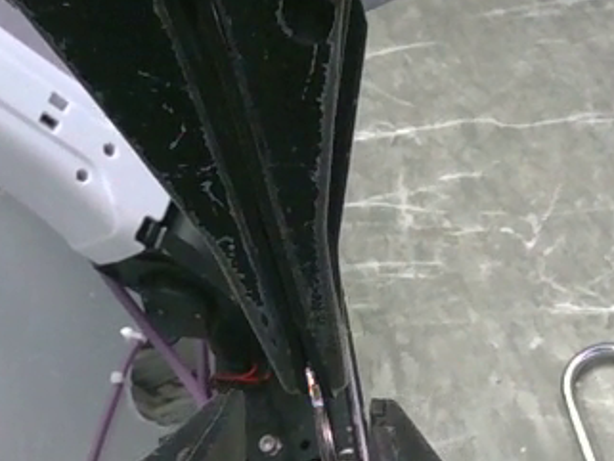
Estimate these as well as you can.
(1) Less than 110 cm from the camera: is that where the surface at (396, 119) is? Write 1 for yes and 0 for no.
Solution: 1
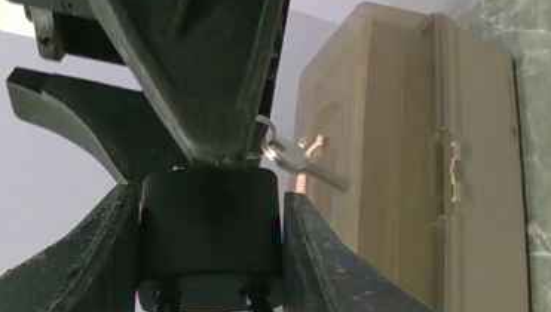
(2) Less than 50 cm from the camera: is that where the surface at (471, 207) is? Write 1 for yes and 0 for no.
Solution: 0
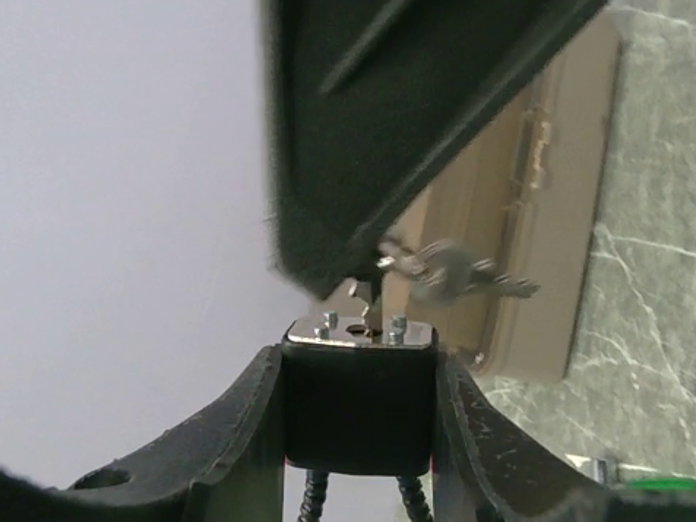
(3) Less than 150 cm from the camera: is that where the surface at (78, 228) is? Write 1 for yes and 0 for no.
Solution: 1
